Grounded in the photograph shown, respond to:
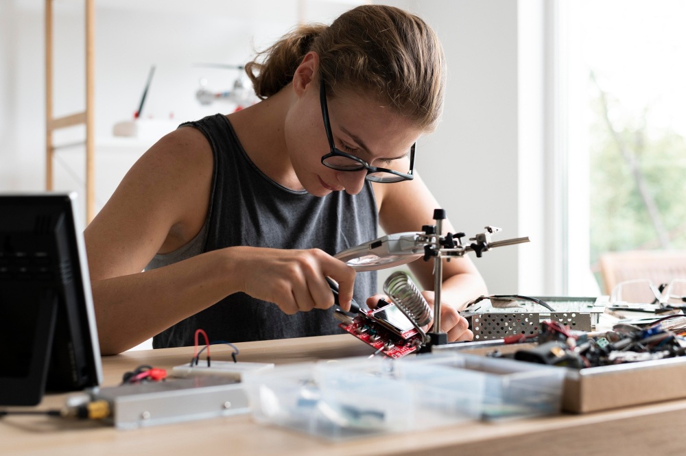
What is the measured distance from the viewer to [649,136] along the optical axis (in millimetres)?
2648

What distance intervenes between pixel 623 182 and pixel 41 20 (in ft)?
7.57

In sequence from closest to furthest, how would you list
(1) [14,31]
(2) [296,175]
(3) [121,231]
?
(3) [121,231], (2) [296,175], (1) [14,31]

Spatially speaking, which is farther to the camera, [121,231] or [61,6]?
[61,6]

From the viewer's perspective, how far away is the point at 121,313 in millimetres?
1090

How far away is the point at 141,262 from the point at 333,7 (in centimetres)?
201

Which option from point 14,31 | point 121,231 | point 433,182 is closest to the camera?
point 121,231

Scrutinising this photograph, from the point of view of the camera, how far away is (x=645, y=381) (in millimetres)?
735

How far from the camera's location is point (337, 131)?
122 centimetres

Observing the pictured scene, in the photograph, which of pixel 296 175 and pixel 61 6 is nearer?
pixel 296 175

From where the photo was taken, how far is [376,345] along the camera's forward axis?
3.40 feet

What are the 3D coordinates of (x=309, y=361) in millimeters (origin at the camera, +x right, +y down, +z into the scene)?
(-48, 187, 1005)

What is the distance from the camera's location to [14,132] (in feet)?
8.70

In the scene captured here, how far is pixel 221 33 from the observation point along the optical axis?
3.04 m

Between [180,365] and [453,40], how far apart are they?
7.68ft

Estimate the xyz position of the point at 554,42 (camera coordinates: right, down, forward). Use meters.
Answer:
(0.82, -0.72, 2.76)

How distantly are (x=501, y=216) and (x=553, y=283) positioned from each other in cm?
33

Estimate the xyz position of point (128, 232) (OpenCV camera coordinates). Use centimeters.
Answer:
(-36, 1, 119)

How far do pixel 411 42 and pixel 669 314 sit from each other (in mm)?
638

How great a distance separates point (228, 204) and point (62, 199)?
2.27 feet

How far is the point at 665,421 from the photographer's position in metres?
0.72

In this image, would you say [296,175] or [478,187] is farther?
[478,187]

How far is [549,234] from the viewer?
2799mm
